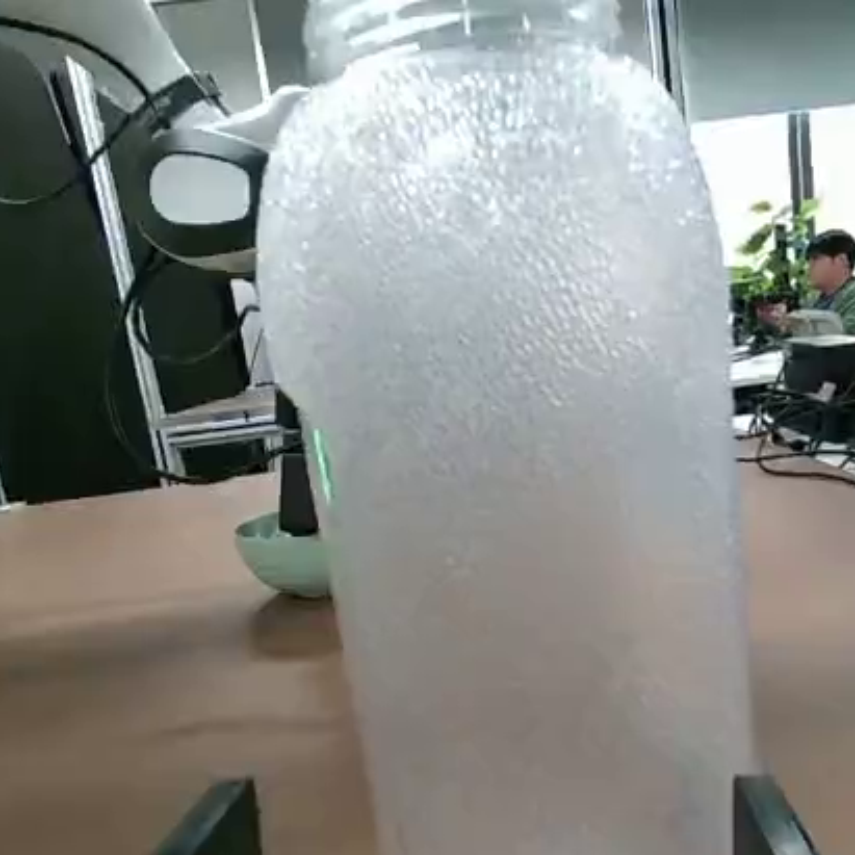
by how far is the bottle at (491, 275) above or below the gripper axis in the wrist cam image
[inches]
Up: 3.6 inches.
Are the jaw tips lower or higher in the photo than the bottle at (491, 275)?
Lower.
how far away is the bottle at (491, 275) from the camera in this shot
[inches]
4.8 inches.
